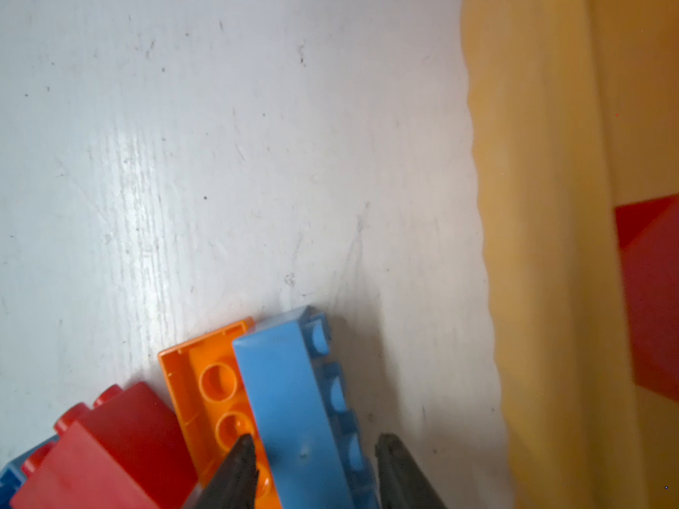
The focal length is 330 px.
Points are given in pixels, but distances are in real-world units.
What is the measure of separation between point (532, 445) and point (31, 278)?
0.575 feet

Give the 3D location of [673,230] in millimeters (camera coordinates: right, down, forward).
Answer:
(79, -5, 86)

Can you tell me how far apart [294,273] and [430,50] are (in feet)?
0.29

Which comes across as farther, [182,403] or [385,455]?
[182,403]

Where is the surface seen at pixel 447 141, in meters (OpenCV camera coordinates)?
(0.037, -0.037, 0.120)

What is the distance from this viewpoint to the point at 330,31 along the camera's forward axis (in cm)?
12.1

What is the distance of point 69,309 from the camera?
0.12 m

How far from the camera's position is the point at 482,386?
118mm

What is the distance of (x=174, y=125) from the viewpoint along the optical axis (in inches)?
4.71

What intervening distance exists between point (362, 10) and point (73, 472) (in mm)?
167

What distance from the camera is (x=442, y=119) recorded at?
12.0 centimetres

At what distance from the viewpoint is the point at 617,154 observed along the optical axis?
0.12 meters

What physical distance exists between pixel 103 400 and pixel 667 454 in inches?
7.32

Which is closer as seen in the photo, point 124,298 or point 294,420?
point 294,420

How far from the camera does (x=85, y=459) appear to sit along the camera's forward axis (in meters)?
0.09

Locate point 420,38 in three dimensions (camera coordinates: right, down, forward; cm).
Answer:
(2.8, -7.1, 12.1)

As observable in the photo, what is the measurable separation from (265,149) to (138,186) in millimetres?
50

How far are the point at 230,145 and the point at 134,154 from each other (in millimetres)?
37

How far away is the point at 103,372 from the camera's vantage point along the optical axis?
0.12 metres

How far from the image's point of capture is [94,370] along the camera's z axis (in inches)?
4.62

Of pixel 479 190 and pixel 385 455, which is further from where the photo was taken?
pixel 479 190
